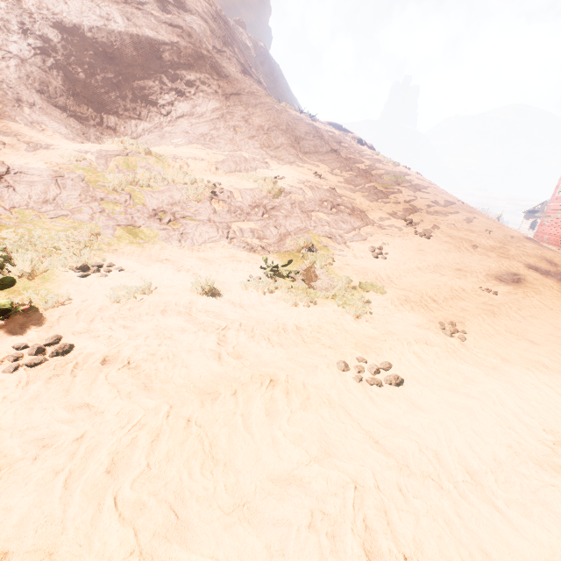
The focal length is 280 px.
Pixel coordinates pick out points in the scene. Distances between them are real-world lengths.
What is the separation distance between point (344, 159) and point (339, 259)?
30.7 ft

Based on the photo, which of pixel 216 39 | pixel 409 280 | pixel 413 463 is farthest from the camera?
pixel 216 39

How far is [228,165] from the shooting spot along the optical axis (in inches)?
478

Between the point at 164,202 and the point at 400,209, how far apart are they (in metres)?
9.82

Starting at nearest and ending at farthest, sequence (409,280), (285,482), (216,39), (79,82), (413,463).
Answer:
(285,482)
(413,463)
(409,280)
(79,82)
(216,39)

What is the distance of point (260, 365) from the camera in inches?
145

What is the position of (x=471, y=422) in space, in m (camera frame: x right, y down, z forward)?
(2.23, 1.67, 3.29)

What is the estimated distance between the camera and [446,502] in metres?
2.32

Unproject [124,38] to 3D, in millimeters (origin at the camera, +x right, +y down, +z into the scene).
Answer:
(-7657, -11928, 13805)

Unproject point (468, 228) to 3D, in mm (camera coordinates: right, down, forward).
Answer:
(7871, -2183, 11742)

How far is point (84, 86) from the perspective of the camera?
12578 mm

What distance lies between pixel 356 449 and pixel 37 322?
4278mm

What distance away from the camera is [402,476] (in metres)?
2.51

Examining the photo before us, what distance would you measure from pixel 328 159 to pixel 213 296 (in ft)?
41.7

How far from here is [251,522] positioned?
199 centimetres

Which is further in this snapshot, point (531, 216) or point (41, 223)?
point (531, 216)

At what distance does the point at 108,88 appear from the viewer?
1316 cm

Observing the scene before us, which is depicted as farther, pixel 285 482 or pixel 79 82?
pixel 79 82

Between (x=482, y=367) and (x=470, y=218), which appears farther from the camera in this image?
(x=470, y=218)

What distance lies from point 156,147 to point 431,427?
1409 cm

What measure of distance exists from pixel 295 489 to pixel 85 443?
1.77 metres

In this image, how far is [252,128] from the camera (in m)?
14.5

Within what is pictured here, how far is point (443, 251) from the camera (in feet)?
32.6
